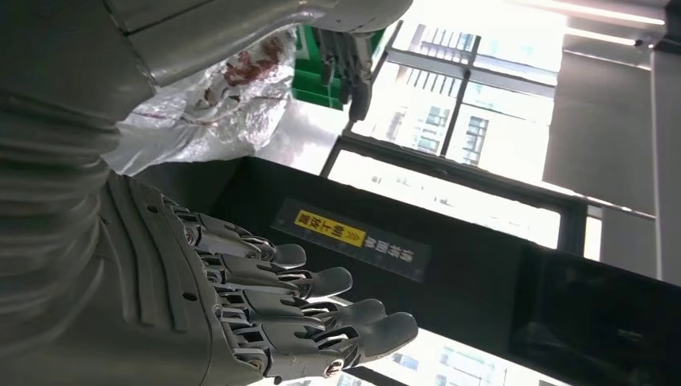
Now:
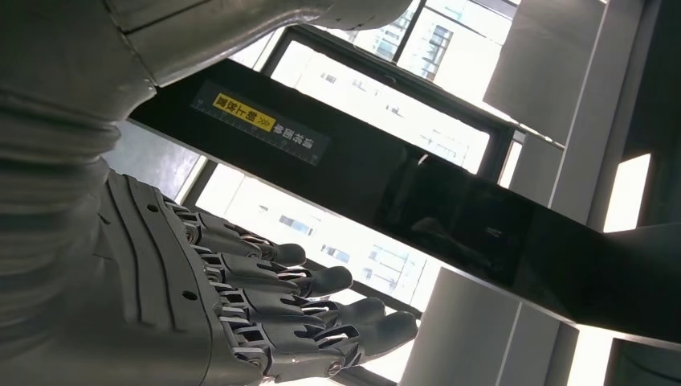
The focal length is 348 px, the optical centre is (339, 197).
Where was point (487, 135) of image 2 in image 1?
[557, 215]
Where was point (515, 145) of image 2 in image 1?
[591, 221]
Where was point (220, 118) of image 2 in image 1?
[303, 237]
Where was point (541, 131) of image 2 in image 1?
[615, 201]
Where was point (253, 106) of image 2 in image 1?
[338, 220]
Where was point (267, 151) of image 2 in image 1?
[360, 270]
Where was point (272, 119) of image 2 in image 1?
[362, 232]
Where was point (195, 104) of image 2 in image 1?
[276, 226]
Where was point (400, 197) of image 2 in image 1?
[536, 312]
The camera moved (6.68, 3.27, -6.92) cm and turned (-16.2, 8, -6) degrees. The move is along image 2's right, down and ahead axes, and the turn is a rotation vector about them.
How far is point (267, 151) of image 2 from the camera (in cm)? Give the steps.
In image 1: (360, 270)
Lens distortion: small
Without the rotation = (360, 270) rotated by (16.2, -8, 6) degrees = (309, 170)
Disparity in x = 309 - 267 = 42 px
Pixels from centre = 309 - 339 = -30 px
Depth = (focal length * move right - pixels from centre * move ahead) / disparity = (348 * 6.68 - (-30) * (-6.92)) / 42 = (2324.64 - 207.6) / 42 = 2117.04 / 42 = 50.4 cm
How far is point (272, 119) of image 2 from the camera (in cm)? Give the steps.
In image 1: (362, 232)
Lens distortion: small
Without the rotation = (362, 232) rotated by (16.2, -8, 6) degrees = (314, 132)
Disparity in x = 314 - 272 = 42 px
Pixels from centre = 314 - 339 = -25 px
Depth = (focal length * move right - pixels from centre * move ahead) / disparity = (348 * 6.68 - (-25) * (-6.92)) / 42 = (2324.64 - 173) / 42 = 2151.64 / 42 = 51.2 cm
